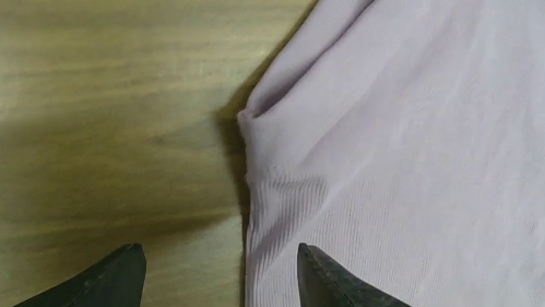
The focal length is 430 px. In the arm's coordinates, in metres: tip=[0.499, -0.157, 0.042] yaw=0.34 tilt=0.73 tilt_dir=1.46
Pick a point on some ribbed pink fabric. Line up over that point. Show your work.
Ribbed pink fabric: at (412, 128)
Where the gripper would land: (203, 235)
Error right in the image ≈ 0.097 m
Error up in the image ≈ 0.039 m
Image right, in the arm's axes = (cos(yaw), sin(yaw)) = (cos(0.34), sin(0.34)) = (0.943, 0.333)
Image up, in the arm's axes = (-sin(yaw), cos(yaw)) = (-0.333, 0.943)
Move = error right · image right + error up · image up = 0.097 · (0.943, 0.333) + 0.039 · (-0.333, 0.943) = (0.078, 0.069) m
Goal = tip + move = (0.499, -0.157) + (0.078, 0.069) = (0.577, -0.088) m
Length of the move = √(0.078² + 0.069²) = 0.104 m
Lined up before moving (within 0.02 m)? 0.104 ≥ 0.02, so no
